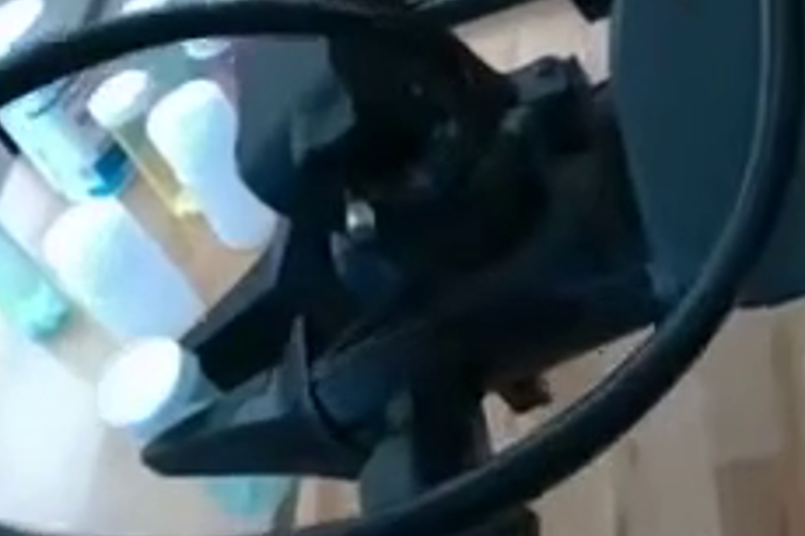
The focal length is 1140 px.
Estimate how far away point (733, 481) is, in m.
0.474
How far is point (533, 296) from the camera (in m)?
0.226
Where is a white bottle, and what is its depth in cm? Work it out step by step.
Position in the image: (124, 282)
Edge pixels: (86, 309), (155, 239)
Size in pixels = sqrt((155 - 86)**2 + (309 - 239)**2) = 98 px
Real size ~ 3.5 cm
Distance from the camera = focal length * real size / size in pixels = 1140 * 3.5 / 98 = 40.7 cm
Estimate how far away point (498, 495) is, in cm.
14.9
